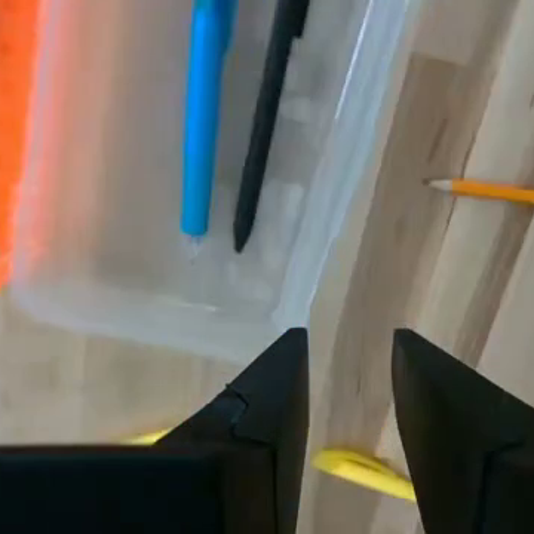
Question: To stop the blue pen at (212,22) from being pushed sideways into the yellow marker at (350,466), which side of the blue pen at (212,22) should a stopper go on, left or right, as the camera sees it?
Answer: right

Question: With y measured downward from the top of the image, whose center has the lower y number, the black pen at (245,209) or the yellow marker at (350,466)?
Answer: the black pen

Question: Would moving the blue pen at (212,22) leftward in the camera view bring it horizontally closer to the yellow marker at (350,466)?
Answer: no

